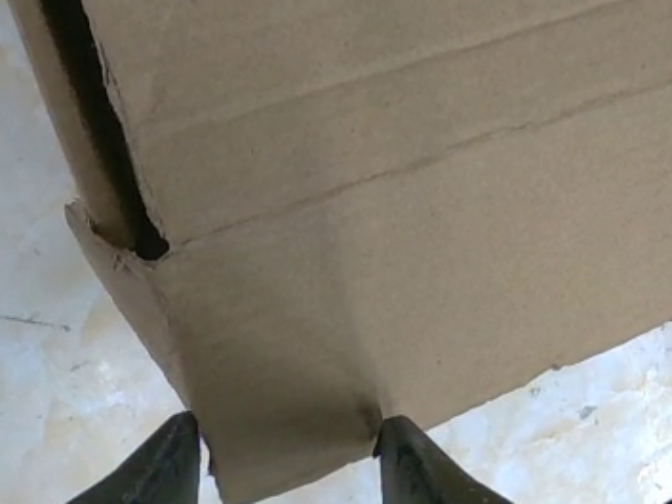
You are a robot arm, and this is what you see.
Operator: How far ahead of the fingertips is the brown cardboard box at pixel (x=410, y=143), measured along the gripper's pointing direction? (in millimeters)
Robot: 28
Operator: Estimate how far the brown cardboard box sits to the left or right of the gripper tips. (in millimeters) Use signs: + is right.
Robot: +19
